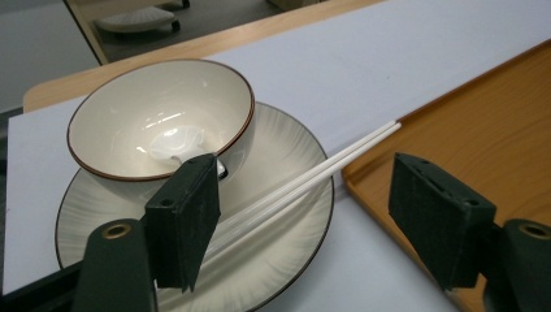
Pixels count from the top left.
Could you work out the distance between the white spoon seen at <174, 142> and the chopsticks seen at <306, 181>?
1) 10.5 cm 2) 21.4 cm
1
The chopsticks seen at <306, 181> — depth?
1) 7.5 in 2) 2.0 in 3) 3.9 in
1
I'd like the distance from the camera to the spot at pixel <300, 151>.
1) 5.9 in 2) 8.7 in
2
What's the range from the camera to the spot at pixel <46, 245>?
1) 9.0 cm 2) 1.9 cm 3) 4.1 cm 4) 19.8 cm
4
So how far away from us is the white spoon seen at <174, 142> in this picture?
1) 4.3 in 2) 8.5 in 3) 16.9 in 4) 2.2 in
2
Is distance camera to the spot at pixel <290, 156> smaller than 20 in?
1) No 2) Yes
2
